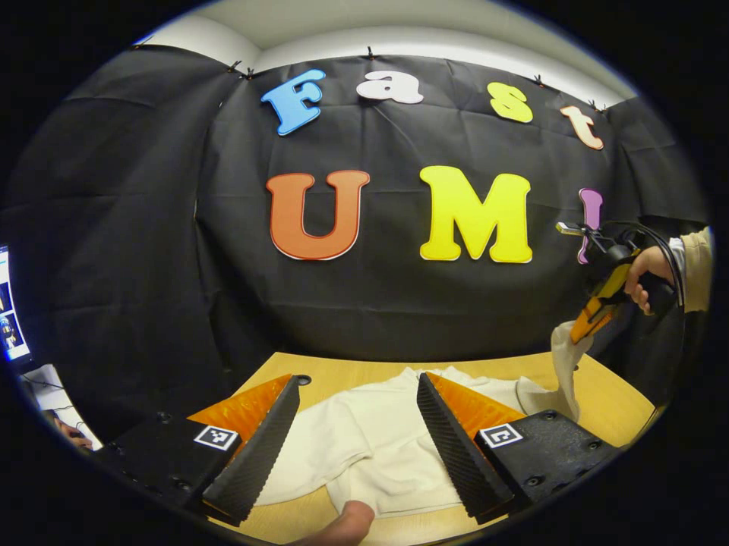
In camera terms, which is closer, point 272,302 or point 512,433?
point 512,433

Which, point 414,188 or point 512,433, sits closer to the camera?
point 512,433

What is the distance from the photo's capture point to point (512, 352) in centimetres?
64.4

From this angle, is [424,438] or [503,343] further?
[503,343]

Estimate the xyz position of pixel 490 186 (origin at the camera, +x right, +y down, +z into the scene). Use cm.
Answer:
(35.5, -27.8, 58.1)

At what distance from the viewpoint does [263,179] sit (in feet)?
2.203

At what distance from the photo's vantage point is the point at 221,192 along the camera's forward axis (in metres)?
0.654

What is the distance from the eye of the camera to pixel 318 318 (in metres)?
0.683

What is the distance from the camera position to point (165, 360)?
21.57 inches

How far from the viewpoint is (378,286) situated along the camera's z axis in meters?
0.657

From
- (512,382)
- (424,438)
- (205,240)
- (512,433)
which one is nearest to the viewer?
(512,433)

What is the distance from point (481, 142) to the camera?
0.576 metres

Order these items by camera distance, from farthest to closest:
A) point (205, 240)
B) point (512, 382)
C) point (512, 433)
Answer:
point (205, 240)
point (512, 382)
point (512, 433)

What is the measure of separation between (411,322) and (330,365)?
27.3 cm

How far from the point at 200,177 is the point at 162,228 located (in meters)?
0.245

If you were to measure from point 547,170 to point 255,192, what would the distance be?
0.951 metres

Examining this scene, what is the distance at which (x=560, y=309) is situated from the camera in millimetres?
597

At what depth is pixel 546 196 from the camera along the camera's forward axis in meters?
0.565

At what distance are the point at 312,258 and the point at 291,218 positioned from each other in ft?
0.504

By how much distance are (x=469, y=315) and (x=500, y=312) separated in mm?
103

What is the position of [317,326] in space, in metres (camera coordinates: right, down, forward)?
(-0.139, 0.178, 0.687)

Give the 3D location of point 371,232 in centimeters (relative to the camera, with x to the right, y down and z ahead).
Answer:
(2.0, -12.5, 64.8)

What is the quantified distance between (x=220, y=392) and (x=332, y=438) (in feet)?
2.254
